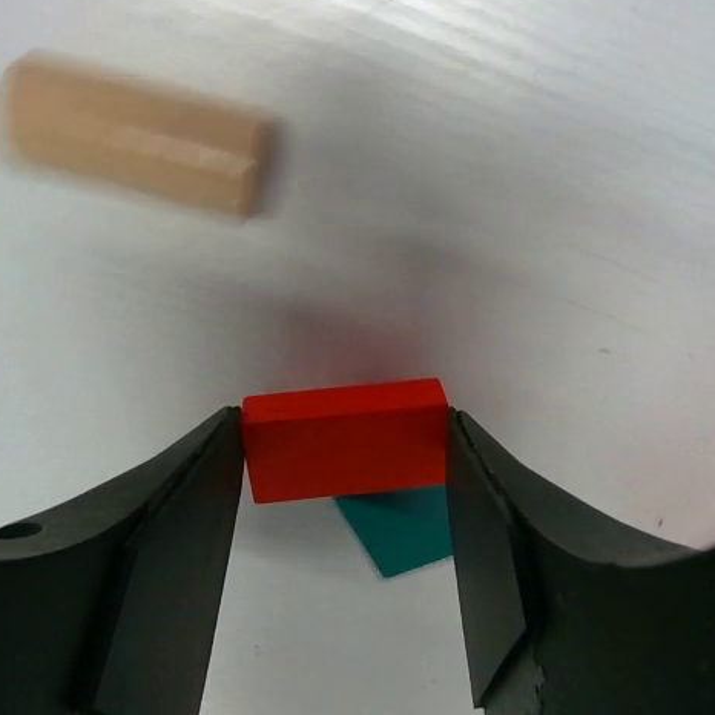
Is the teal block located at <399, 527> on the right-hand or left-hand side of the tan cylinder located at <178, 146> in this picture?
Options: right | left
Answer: right
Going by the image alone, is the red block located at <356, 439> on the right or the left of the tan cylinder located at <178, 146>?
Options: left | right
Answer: right
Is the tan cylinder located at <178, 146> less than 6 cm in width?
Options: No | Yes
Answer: Yes
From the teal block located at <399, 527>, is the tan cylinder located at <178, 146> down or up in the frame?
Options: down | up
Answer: up
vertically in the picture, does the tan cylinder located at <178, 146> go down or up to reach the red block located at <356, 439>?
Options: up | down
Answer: down
